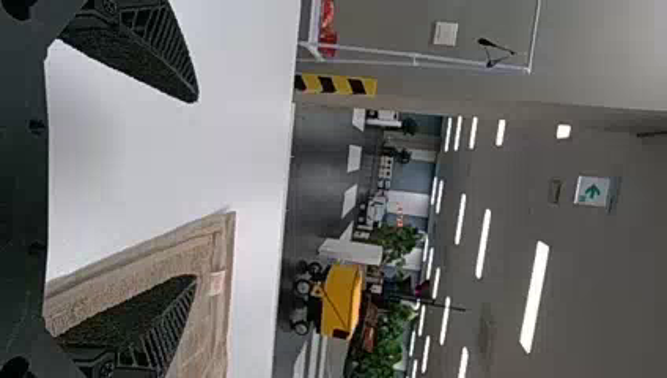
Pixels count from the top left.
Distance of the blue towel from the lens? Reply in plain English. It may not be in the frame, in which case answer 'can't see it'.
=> can't see it
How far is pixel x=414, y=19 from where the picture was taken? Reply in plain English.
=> In this image, the depth of pixel x=414, y=19 is roughly 195 cm.
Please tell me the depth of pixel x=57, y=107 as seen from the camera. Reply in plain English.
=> As far as I can tell, pixel x=57, y=107 is 20 cm from the camera.
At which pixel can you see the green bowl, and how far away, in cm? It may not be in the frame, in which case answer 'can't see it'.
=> can't see it
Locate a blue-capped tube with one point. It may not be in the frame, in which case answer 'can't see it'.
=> can't see it
